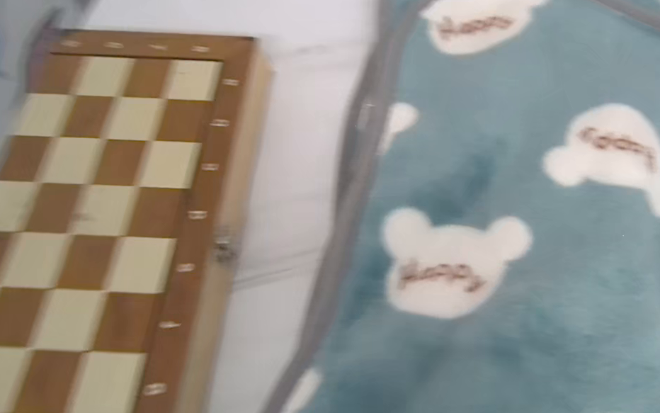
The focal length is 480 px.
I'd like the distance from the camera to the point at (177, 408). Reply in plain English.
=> 22.2 centimeters, roughly.
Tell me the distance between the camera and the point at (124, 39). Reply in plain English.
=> The point at (124, 39) sits about 30.8 centimeters away.
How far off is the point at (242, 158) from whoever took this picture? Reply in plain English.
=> 27.7 centimeters or so.
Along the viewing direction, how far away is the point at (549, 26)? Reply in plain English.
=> It's 24.6 centimeters away.
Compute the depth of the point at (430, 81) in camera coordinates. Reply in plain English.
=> 25.3 centimeters, roughly.
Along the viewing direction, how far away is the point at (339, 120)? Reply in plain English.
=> The depth is 29.6 centimeters.
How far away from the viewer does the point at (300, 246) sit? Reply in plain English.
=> I'd estimate 26.8 centimeters.
